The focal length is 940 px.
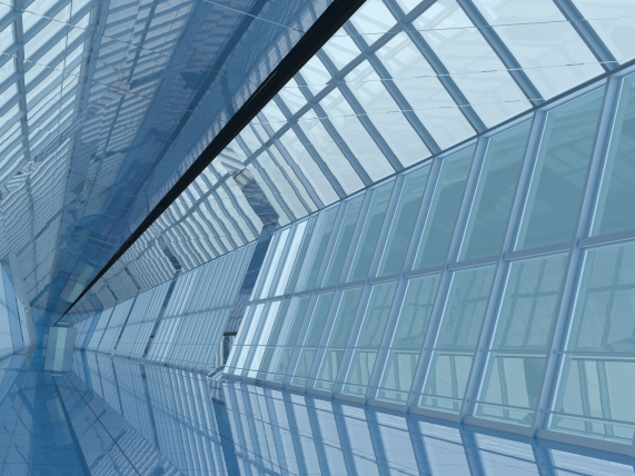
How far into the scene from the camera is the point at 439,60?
1033cm

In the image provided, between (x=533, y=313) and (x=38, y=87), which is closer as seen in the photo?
(x=38, y=87)

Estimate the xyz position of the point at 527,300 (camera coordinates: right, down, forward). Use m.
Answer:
(7.71, 2.12, 36.67)

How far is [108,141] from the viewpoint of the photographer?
15281 millimetres

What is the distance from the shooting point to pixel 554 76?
1215 centimetres

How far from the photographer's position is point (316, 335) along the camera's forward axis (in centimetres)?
3796

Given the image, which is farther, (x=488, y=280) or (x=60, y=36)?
(x=488, y=280)

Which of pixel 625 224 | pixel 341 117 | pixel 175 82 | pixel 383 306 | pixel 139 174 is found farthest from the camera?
pixel 625 224

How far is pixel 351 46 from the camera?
9.14 meters

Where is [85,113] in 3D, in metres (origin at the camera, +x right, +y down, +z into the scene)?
(-3.45, -1.81, 13.81)

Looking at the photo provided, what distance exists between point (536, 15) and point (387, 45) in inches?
57.7

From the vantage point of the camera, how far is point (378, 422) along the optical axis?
1258 centimetres

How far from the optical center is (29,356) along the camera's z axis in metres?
42.3

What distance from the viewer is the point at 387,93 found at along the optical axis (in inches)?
463

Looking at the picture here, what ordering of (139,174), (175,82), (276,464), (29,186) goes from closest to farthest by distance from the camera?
(276,464), (175,82), (139,174), (29,186)

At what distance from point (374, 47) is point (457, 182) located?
29682mm

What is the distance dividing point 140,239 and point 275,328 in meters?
16.3

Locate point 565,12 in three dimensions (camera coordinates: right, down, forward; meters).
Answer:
(2.42, -2.17, 9.05)

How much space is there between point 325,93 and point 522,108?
4261 mm

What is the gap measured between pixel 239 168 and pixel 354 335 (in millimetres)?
4910

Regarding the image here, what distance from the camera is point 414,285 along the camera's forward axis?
116 ft

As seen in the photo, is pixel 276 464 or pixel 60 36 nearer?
pixel 276 464

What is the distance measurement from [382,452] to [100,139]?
8564 mm
